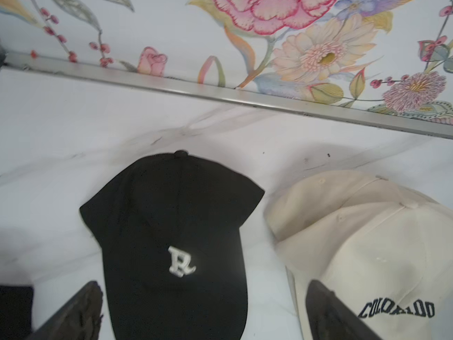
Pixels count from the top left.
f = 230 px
Prompt: From the fingertips, how far forward (along the gripper axis) is the black cap @ (165, 217), in metres?
Response: 0.127 meters

Prompt: What's the lateral misalignment of the black cap @ (165, 217) relative to the jaws, in metres?
Response: 0.041 meters left

